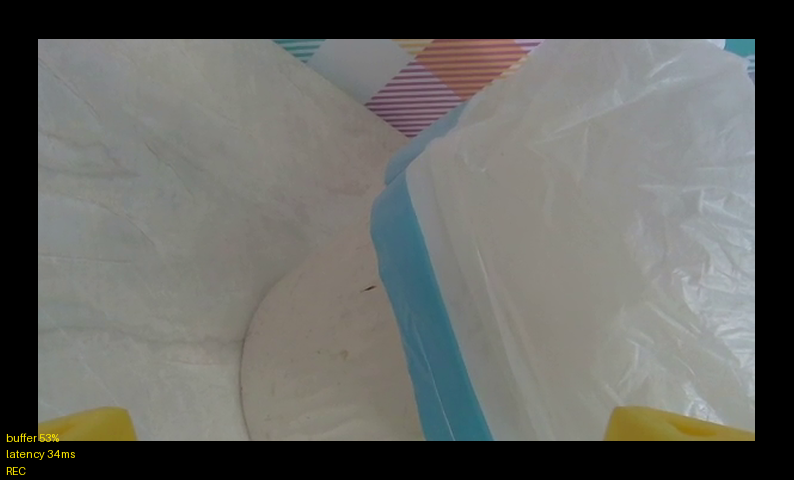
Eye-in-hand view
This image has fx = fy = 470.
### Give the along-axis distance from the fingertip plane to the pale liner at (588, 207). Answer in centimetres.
4.7 centimeters

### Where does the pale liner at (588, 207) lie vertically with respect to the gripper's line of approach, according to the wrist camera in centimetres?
up: 3.0 centimeters

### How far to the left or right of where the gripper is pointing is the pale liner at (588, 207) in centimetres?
right: 5.8 centimeters

